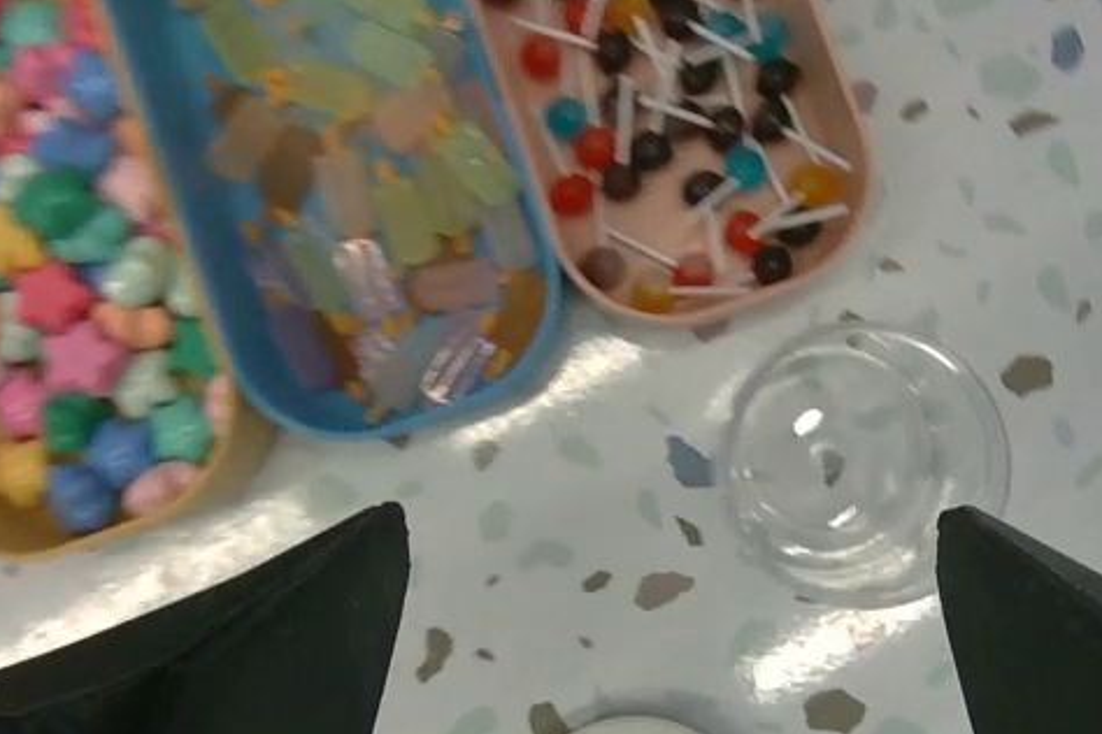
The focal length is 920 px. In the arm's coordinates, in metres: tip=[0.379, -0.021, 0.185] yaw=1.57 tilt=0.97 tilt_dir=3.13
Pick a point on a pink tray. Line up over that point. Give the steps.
Pink tray: pixel (652, 219)
Going straight down, the gripper lands at: (669, 518)
Offset right in the picture ≈ -0.005 m
Offset up in the picture ≈ 0.102 m
Picture right, in the arm's axes = (cos(yaw), sin(yaw)) = (cos(1.57), sin(1.57)) = (0.001, 1.000)
Picture up, in the arm's axes = (-sin(yaw), cos(yaw)) = (-1.000, 0.001)
Move = offset right · picture right + offset up · picture up = -0.005 · (0.001, 1.000) + 0.102 · (-1.000, 0.001) = (-0.102, -0.005) m
New position = tip + move = (0.379, -0.021) + (-0.102, -0.005) = (0.277, -0.026) m
Distance to move = √((-0.102)² + (-0.005)²) = 0.102 m
Lined up before the move (within 0.02 m)? 0.102 ≥ 0.02, so no
